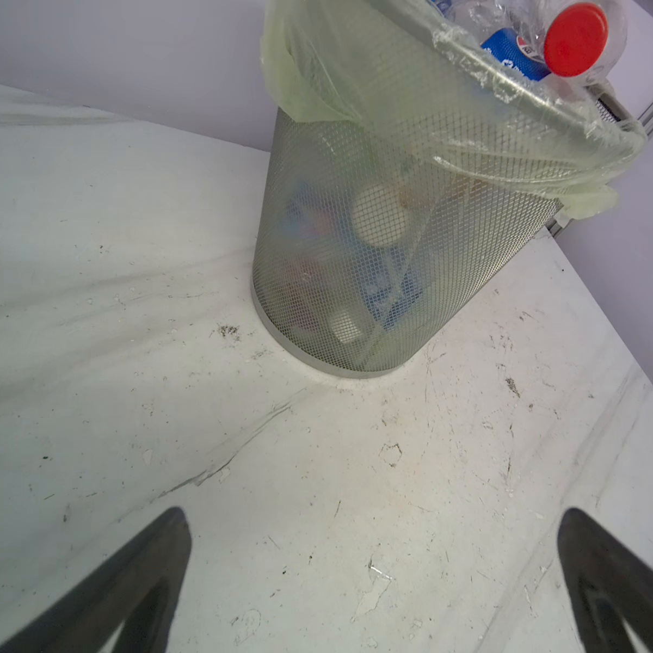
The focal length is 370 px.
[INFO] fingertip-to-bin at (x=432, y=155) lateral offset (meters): right by 0.03
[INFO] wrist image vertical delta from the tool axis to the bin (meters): up by 0.07
